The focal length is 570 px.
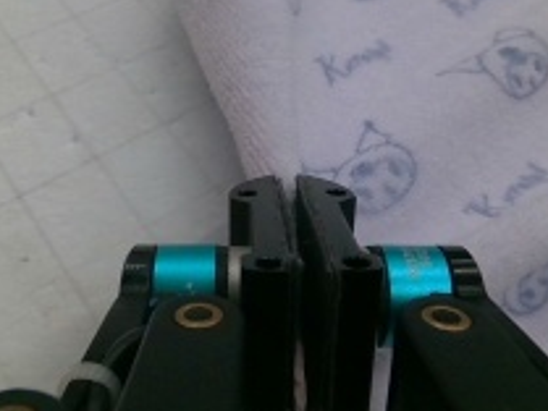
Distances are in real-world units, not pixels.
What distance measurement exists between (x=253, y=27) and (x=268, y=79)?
0.018 m

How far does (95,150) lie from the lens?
138 millimetres

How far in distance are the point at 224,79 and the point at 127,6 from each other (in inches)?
2.12

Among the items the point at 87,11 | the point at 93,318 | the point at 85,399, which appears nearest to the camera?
the point at 85,399

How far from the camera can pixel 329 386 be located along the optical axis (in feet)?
0.265

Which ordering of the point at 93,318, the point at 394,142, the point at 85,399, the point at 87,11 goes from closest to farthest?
the point at 85,399 < the point at 93,318 < the point at 394,142 < the point at 87,11

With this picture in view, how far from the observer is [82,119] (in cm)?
14.2

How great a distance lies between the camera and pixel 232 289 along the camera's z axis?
82mm

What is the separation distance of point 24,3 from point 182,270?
0.394 ft

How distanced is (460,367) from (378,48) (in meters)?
0.121

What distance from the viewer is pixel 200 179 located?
13.8 centimetres

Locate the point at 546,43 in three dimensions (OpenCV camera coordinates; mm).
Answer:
(82, -49, 176)

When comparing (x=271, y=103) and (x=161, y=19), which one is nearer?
(x=271, y=103)

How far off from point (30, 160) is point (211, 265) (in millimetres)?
74

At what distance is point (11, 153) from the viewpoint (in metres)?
0.134

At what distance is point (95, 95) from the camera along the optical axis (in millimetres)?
147

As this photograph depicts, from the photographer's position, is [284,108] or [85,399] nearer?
[85,399]

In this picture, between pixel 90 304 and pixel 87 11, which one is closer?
pixel 90 304

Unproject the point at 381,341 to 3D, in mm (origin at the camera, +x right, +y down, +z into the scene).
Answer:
(15, 19, 82)

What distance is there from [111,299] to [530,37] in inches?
5.67

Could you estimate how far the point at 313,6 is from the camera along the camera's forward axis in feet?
0.552

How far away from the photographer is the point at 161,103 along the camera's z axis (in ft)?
0.487

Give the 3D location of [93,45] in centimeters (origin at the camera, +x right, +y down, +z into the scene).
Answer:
(-5.1, -4.5, 15.6)
